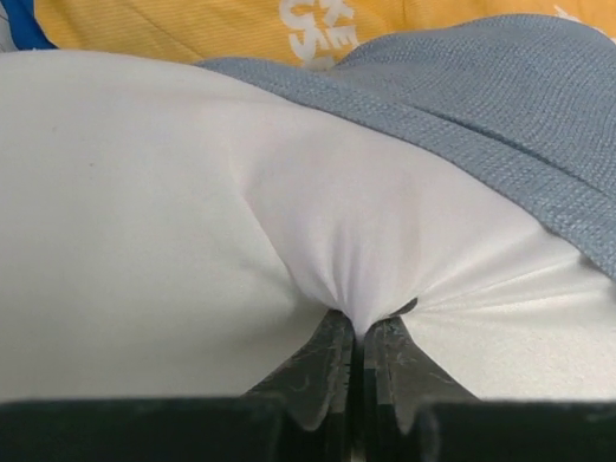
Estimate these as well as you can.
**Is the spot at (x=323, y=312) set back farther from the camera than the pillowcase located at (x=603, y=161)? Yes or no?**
no

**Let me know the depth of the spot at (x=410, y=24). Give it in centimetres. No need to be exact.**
38 centimetres

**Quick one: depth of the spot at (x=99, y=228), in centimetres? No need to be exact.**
16 centimetres

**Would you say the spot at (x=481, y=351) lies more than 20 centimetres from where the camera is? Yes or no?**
no

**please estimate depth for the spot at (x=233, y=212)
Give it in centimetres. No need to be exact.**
16 centimetres

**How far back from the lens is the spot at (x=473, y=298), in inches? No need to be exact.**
6 inches

